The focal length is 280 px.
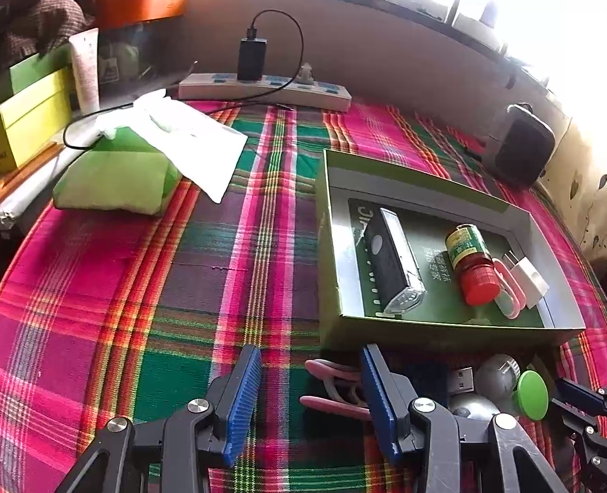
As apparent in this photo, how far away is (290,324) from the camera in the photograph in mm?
148

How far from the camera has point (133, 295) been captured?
14.1 cm

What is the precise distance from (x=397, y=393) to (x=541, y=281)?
0.715ft

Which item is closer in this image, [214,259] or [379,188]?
[214,259]

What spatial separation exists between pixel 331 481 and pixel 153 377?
100mm

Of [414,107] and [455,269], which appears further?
[414,107]

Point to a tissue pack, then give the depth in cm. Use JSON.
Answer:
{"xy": [117, 180], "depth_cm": 15.5}

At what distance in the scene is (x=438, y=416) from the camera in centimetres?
6.3

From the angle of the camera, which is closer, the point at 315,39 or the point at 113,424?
the point at 113,424

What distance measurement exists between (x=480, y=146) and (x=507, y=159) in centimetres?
14.3

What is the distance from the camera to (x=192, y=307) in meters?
0.144

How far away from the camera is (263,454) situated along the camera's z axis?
100 millimetres

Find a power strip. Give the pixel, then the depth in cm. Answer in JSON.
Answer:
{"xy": [263, 89], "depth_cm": 36.0}

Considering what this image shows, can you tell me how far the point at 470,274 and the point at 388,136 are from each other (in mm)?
263

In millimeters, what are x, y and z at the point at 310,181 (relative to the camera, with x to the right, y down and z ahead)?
(6, -56, 239)

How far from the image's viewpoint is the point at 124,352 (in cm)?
11.8

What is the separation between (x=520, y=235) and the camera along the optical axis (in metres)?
0.251

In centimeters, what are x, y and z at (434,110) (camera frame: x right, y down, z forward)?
(27.7, -30.2, 51.0)

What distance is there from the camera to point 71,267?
14.3 cm
